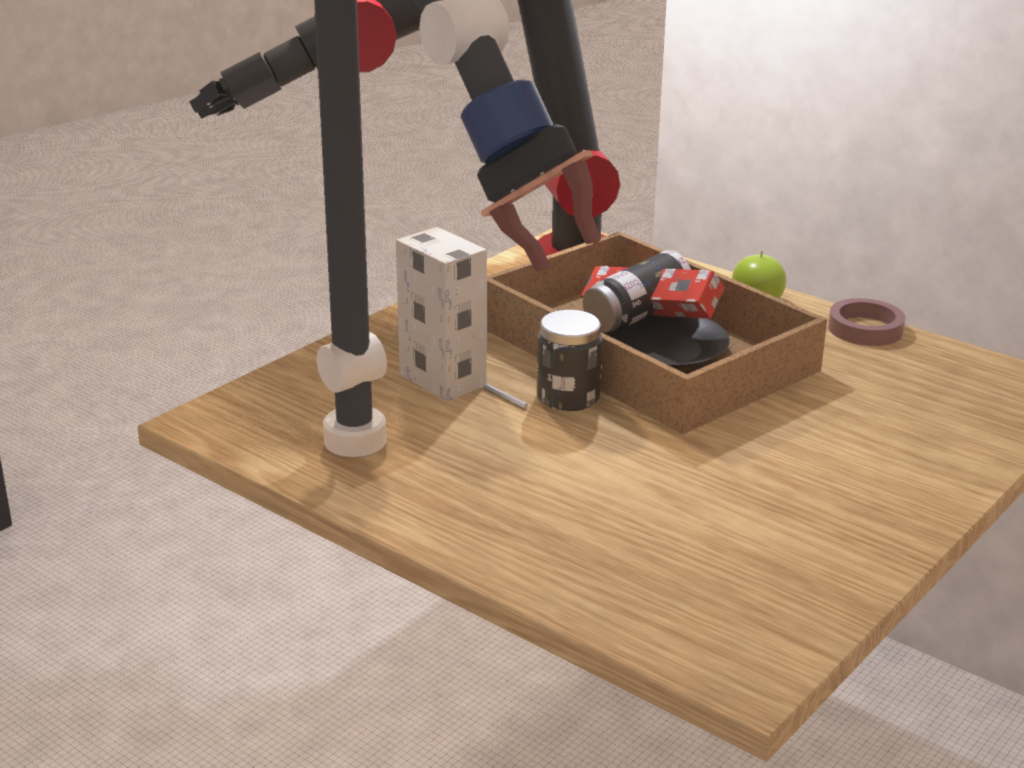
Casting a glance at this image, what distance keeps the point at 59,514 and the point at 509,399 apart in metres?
1.444

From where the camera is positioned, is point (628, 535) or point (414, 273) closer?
point (628, 535)

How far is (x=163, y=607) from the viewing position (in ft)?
8.831

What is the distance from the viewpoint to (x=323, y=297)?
3.874 meters

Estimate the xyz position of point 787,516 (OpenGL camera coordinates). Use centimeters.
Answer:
(30.2, -14.5, -163.2)

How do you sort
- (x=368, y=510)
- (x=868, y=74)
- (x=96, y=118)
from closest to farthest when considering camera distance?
1. (x=368, y=510)
2. (x=868, y=74)
3. (x=96, y=118)

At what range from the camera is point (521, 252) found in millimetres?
2275

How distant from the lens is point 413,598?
2723 millimetres

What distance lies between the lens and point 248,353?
3587mm

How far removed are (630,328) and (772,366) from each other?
9.07 inches

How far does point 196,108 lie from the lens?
195.4cm

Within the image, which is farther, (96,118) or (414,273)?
(96,118)

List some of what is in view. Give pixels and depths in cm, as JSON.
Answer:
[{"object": "plate", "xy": [674, 339], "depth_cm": 199.9}]

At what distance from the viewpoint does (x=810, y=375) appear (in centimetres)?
192.5

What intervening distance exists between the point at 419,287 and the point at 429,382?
0.414ft

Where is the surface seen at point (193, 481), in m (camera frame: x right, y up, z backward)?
(-0.658, -0.201, -3.072)

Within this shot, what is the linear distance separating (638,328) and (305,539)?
1.109m

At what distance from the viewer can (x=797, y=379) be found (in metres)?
1.908
